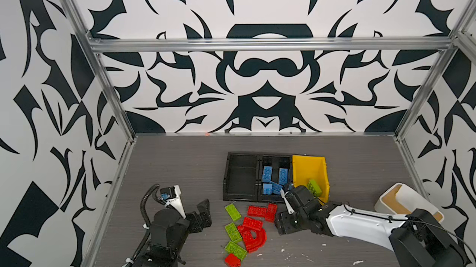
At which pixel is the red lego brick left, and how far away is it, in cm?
(256, 211), 98.1 cm
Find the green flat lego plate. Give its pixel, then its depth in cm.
(231, 209), 100.2 cm
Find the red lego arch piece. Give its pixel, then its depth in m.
(254, 235), 0.941 m
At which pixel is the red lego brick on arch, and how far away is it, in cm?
(253, 223), 93.3 cm
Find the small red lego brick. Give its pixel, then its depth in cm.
(232, 261), 87.8 cm
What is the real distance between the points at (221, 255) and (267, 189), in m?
0.271
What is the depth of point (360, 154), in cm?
121.1
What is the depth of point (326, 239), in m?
0.939
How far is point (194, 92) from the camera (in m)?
1.124
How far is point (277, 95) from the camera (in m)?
1.137
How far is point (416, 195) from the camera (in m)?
0.955
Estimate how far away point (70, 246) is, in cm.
91.2
